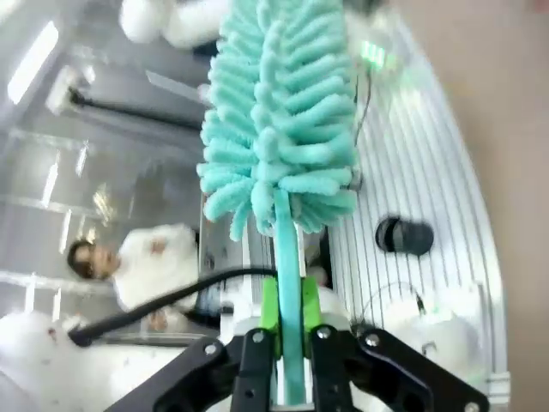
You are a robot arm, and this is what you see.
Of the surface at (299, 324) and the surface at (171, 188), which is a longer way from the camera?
surface at (171, 188)
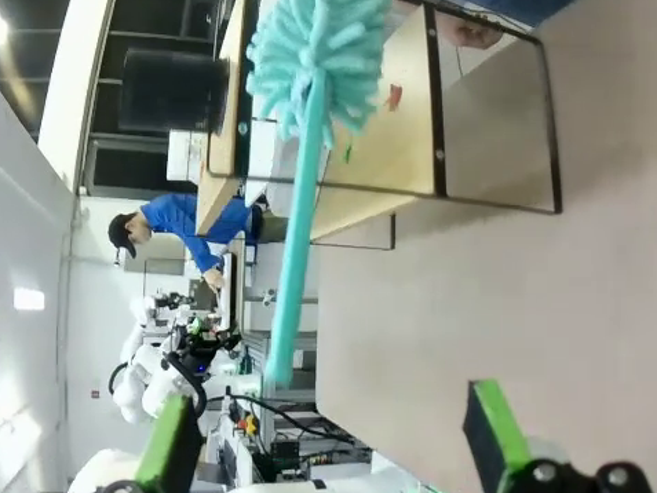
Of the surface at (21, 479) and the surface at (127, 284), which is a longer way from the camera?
surface at (127, 284)
